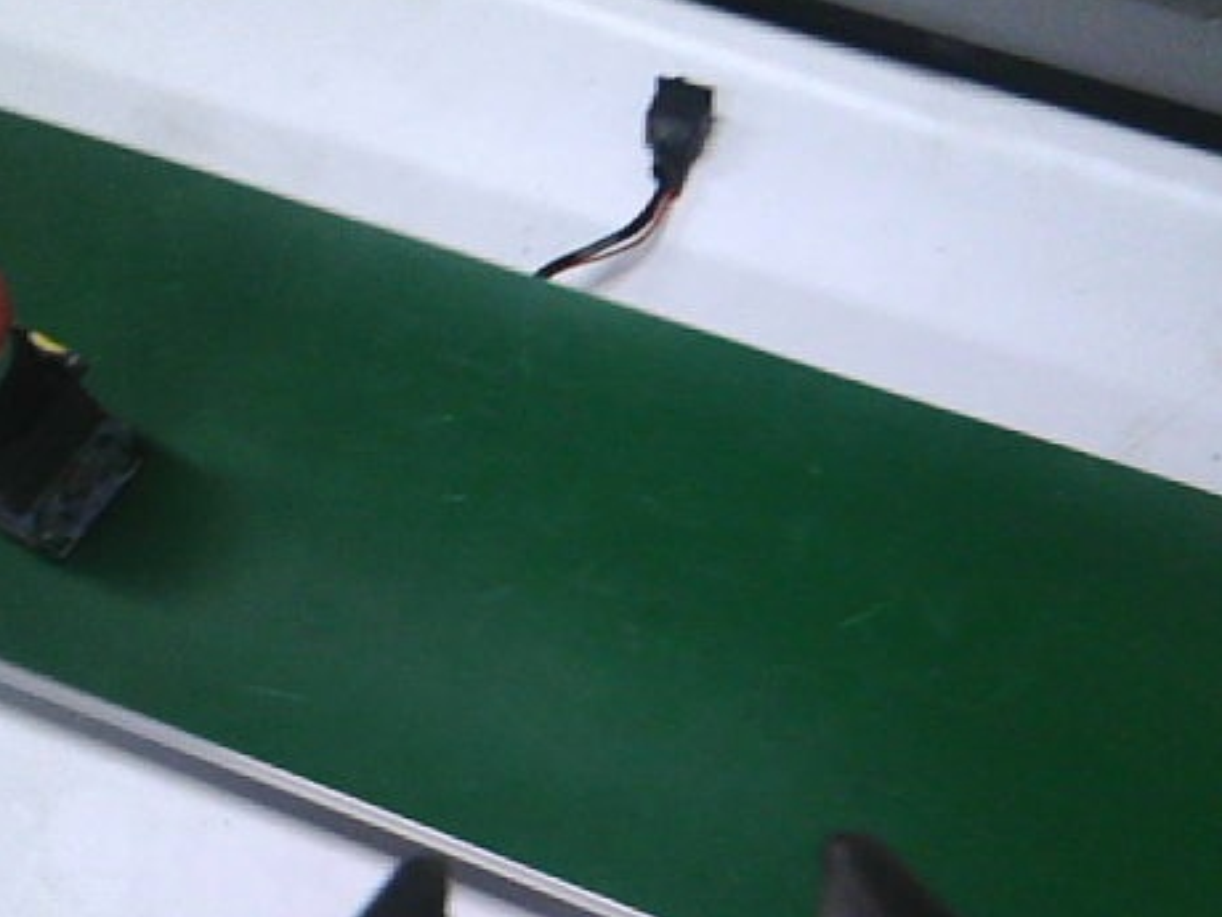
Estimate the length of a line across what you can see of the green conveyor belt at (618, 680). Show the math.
Real size ≈ 14.0 cm
Endpoints: (545, 867), (747, 352)
Size in pixels = √((747 - 545)² + (867 - 352)²) = 553 px
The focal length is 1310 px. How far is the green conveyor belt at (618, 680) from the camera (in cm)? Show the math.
Depth = focal length · real size / size in pixels = 1310 · 14.0 / 553 = 33.2 cm
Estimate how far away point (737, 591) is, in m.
0.32
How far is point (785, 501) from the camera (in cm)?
32.3
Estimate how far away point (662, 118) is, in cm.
43.7
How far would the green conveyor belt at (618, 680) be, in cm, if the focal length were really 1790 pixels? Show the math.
Depth = focal length · real size / size in pixels = 1790 · 14.0 / 553 = 45.3 cm
